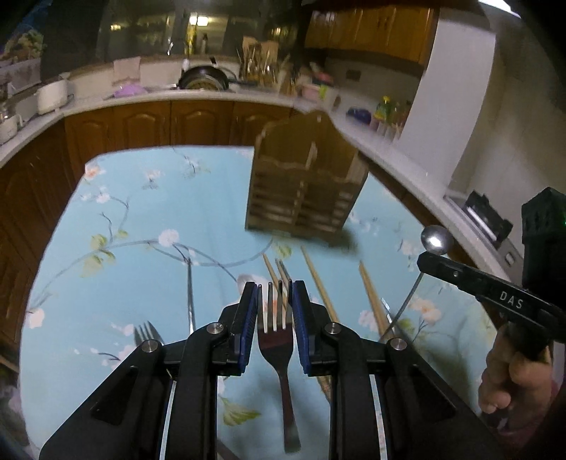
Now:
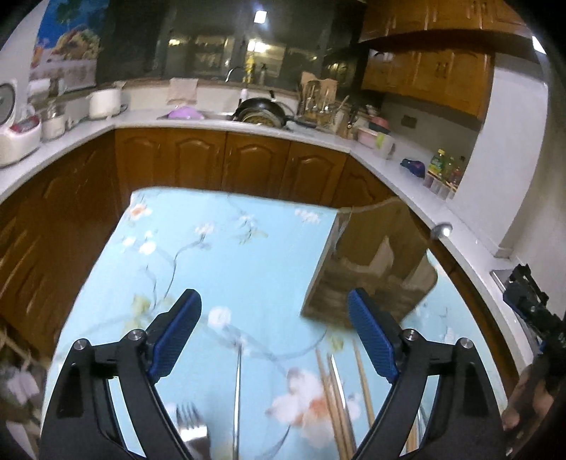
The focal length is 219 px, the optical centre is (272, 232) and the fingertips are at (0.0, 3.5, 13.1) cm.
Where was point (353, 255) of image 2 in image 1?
[282, 157]
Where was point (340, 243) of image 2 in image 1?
[266, 146]
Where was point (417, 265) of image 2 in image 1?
[349, 165]
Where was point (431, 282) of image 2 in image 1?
[362, 174]
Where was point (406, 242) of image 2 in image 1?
[334, 145]
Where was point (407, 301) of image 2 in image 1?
[345, 198]
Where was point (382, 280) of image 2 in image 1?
[311, 172]
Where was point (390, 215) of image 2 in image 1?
[313, 122]
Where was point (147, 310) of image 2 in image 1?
[104, 246]
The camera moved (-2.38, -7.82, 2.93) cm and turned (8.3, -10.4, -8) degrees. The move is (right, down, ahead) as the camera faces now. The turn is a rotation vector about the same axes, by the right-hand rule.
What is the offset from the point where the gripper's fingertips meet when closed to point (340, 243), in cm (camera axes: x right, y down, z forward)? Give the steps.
Match in image 1: (266, 146)
Lens distortion: too large to triangulate
Depth by eye ~ 22.7 cm
Right of the camera ~ 7.3 cm
Down from the camera ~ 1.2 cm
Offset = (right, down, depth) - fingertips = (7.3, 1.2, 22.7) - (0.0, 3.5, 13.1) = (7.3, -2.3, 9.6) cm
Would the fingertips close on that exact spot? no
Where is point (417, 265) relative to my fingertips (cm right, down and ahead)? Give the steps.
Match in image 1: (349, 165)
Lens distortion: too large to triangulate
Depth by eye ~ 25.0 cm
Right of the camera ~ 19.8 cm
Down from the camera ~ 4.5 cm
Offset = (right, down, depth) - fingertips = (19.8, 4.5, 25.0) - (0.0, 3.5, 13.1) = (19.8, 1.0, 11.9) cm
Would the fingertips close on that exact spot? no
